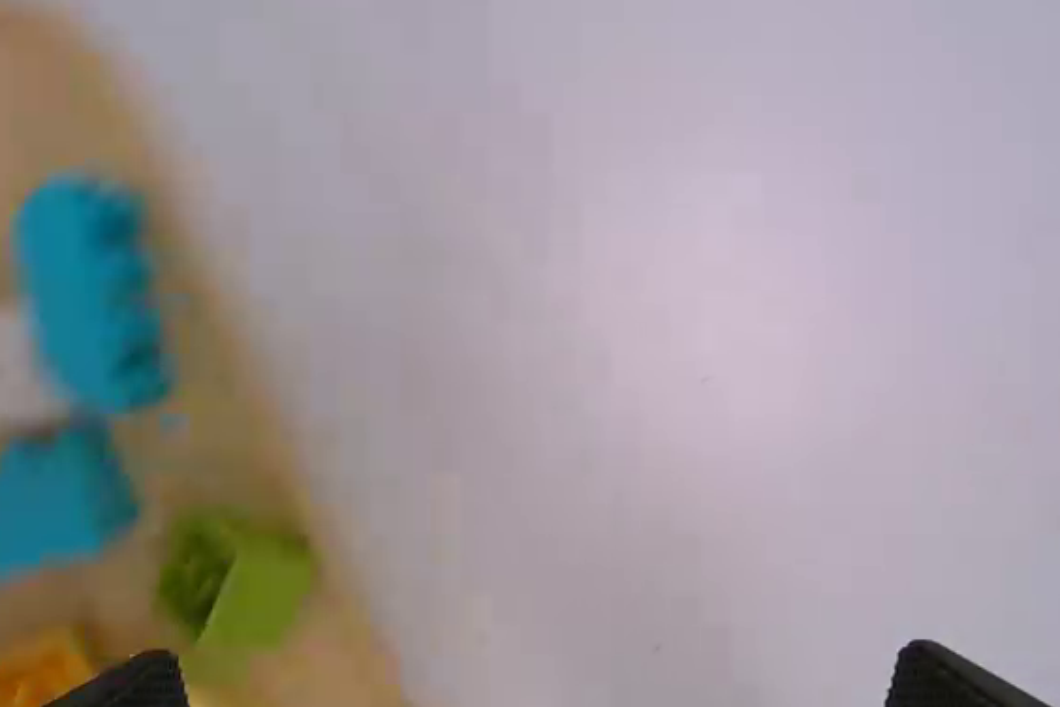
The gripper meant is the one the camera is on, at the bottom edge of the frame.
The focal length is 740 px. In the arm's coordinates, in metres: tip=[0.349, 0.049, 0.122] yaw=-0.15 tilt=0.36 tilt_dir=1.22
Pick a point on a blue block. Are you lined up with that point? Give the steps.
Blue block: pixel (55, 499)
Where the gripper would land: (506, 474)
Offset right in the picture ≈ -0.128 m
Offset up in the picture ≈ 0.002 m
Picture right, in the arm's axes = (cos(yaw), sin(yaw)) = (cos(-0.15), sin(-0.15)) = (0.989, -0.149)
Picture up, in the arm's axes = (-sin(yaw), cos(yaw)) = (0.149, 0.989)
Move = offset right × picture right + offset up × picture up = -0.128 × (0.989, -0.149) + 0.002 × (0.149, 0.989) = (-0.126, 0.021) m
New position = tip + move = (0.349, 0.049) + (-0.126, 0.021) = (0.223, 0.070) m
Length of the move = √((-0.126)² + 0.021²) = 0.128 m
Lined up (within 0.02 m)? 0.128 ≥ 0.02, so no
